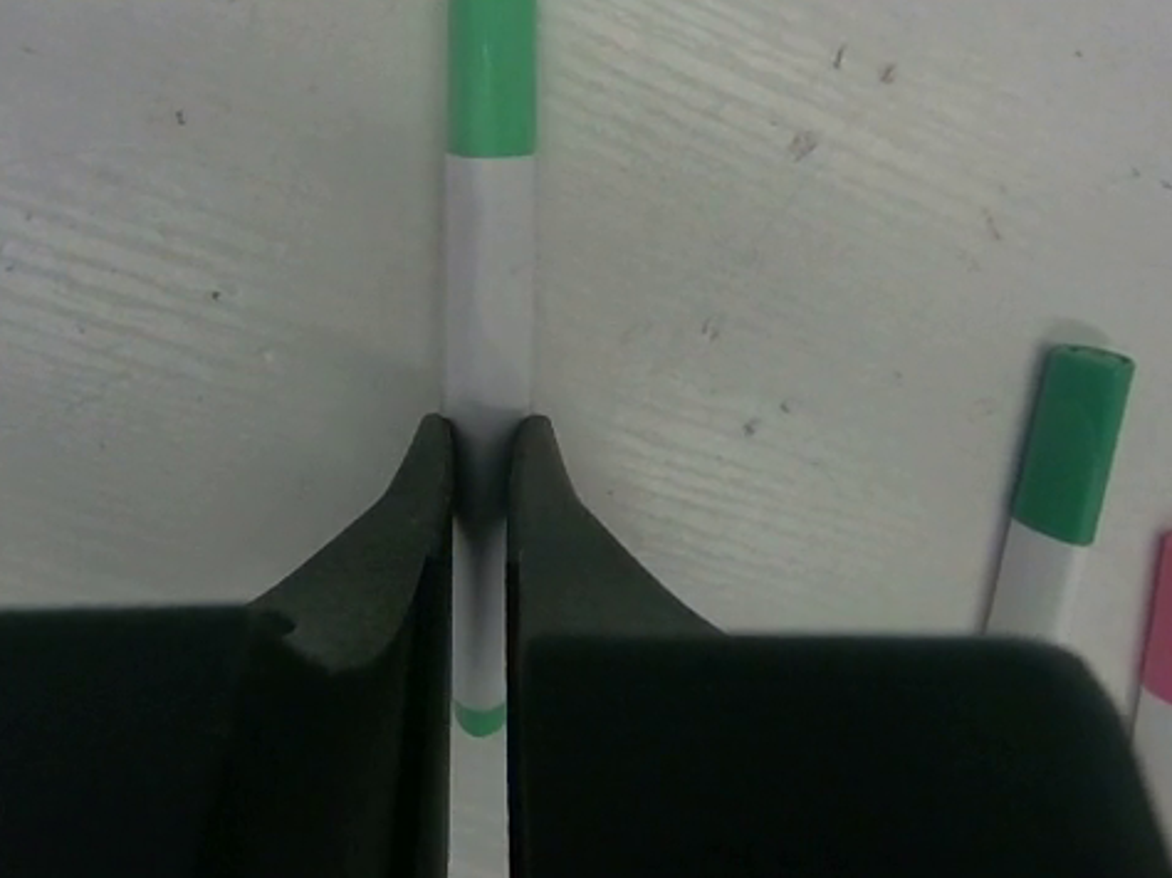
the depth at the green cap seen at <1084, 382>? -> Estimated at 15.0 centimetres.
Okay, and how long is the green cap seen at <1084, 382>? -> Roughly 3.1 centimetres.
